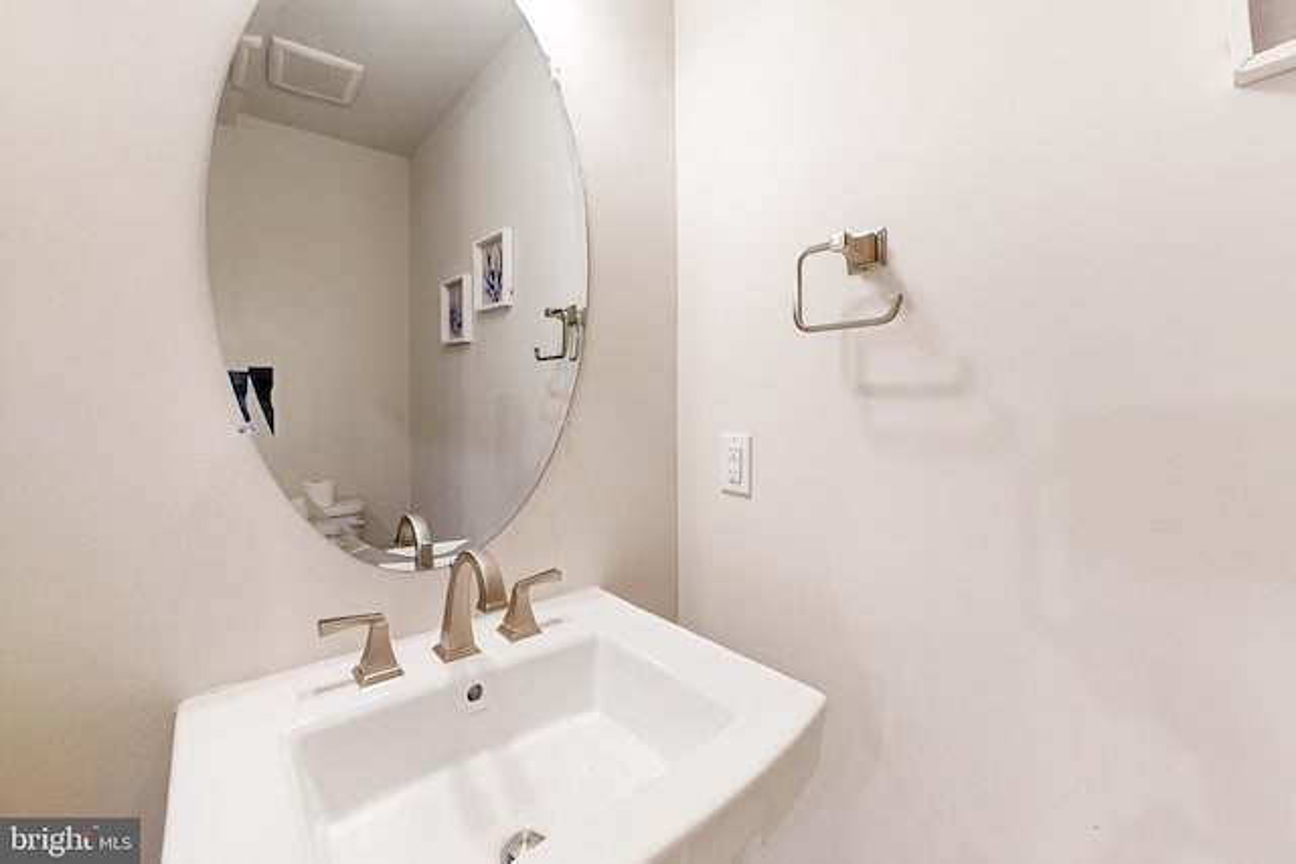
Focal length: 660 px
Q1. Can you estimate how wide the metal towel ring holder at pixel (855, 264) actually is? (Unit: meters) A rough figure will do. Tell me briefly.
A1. 0.17 metres wide.

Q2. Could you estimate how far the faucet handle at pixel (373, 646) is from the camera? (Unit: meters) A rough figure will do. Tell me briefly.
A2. Maybe 0.80 metres.

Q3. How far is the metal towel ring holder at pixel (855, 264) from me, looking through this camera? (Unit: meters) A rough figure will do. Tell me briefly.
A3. Approximately 0.89 metres.

